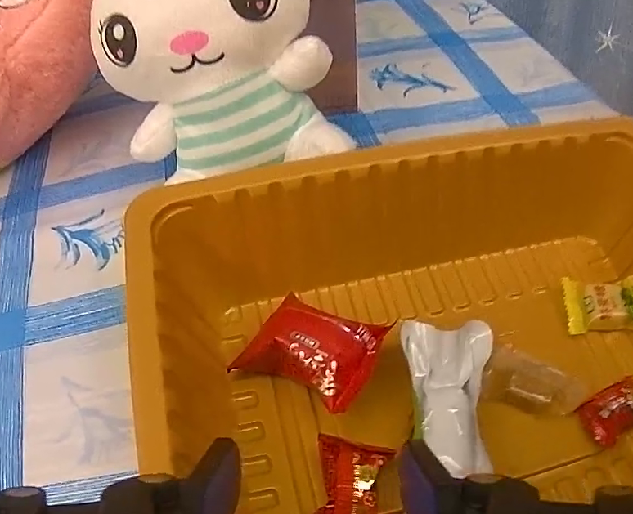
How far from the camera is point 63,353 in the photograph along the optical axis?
0.989 feet

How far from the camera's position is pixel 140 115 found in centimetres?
44.8

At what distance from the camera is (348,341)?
259 millimetres

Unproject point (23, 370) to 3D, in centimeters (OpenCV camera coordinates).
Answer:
(-15.7, 5.8, 29.5)

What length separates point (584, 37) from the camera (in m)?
0.61

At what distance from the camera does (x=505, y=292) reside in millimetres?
309

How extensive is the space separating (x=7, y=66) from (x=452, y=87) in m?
0.32

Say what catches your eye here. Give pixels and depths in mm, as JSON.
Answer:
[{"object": "gold tray", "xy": [509, 170], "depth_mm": 296}, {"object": "small red candy", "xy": [349, 490], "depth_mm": 229}, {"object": "silver pouch", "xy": [447, 396], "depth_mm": 246}, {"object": "plush rabbit", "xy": [214, 47], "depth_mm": 294}, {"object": "yellow candy", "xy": [603, 305], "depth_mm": 286}]

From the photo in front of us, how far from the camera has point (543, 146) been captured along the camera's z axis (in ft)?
0.95

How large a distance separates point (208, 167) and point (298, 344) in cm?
12.3

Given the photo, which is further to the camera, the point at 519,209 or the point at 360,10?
the point at 360,10

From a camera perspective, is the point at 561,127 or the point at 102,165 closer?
the point at 561,127

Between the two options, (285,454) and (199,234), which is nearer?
(285,454)

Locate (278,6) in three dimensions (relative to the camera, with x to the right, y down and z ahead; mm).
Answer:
(-20, -129, 296)

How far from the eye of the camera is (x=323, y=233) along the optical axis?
0.30m

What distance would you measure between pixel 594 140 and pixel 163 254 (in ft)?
0.74

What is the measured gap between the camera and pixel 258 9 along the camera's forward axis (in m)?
0.29

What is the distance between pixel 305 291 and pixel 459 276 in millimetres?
81
